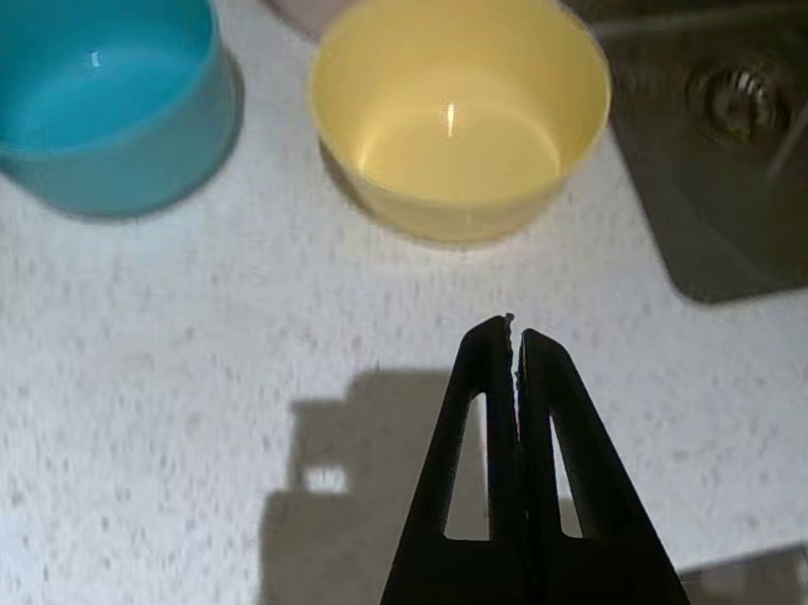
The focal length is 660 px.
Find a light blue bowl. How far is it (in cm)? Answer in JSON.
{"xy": [83, 85], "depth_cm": 32.3}
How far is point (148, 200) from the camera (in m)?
0.291
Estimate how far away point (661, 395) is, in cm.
27.6
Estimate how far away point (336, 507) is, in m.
0.256
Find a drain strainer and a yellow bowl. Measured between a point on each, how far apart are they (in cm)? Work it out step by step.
Drain strainer: at (732, 90), depth ~ 34.9 cm
Yellow bowl: at (457, 80), depth ~ 32.8 cm
Gap across the image ~ 14.7 cm
Depth gap = 34.9 - 32.8 = 2.1 cm
Distance = sqrt(gap across the image**2 + depth gap**2) = sqrt(14.7**2 + 2.1**2) = 14.8 cm
